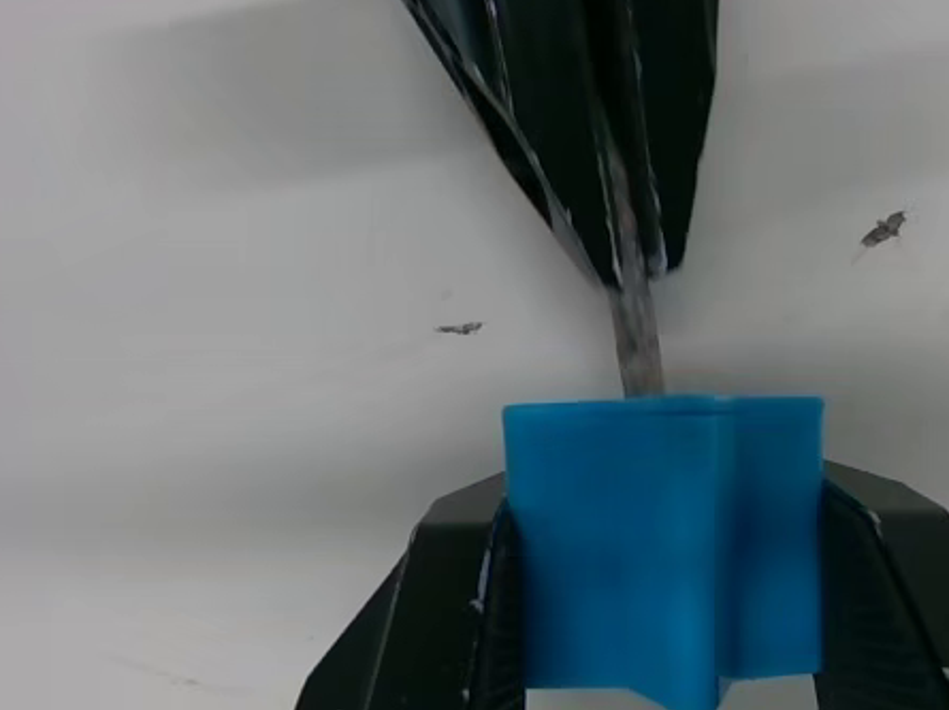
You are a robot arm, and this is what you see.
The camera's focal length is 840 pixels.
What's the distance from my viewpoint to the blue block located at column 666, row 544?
approximately 7.9 cm
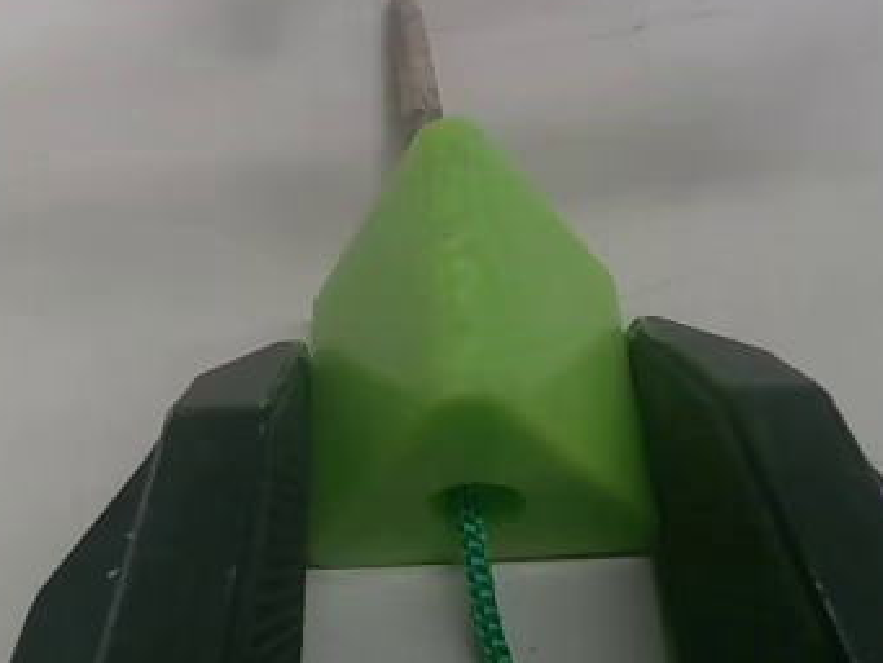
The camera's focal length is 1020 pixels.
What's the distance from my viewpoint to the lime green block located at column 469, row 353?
approximately 8.0 cm
